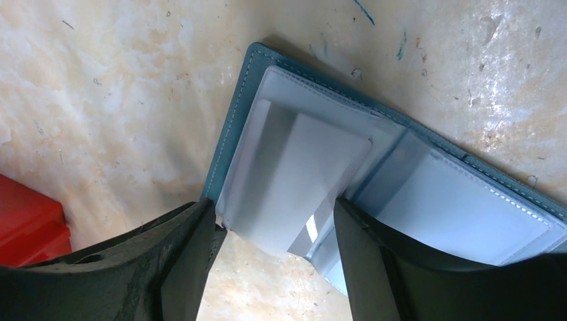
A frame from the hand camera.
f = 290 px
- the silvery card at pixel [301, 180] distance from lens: 14.2 cm
